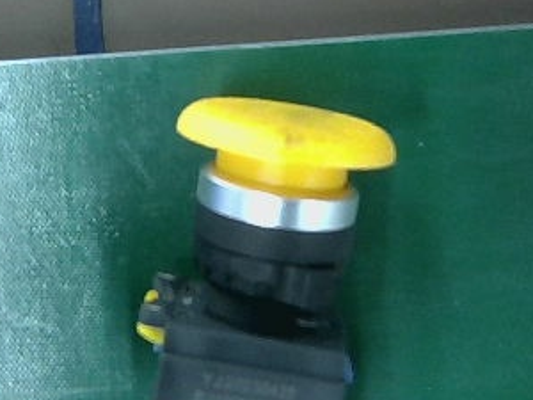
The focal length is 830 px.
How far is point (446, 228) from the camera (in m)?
0.171
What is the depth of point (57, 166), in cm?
17.4
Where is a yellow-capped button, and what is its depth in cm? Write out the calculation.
Pixel: (294, 150)
Opposite edges: (178, 127), (386, 166)
Size in the image = sqrt((386 - 178)**2 + (166 - 127)**2) = 212 px
True size ~ 4.2 cm
Depth = focal length * true size / size in the image = 830 * 4.2 / 212 = 16.4 cm
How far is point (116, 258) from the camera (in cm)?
17.4
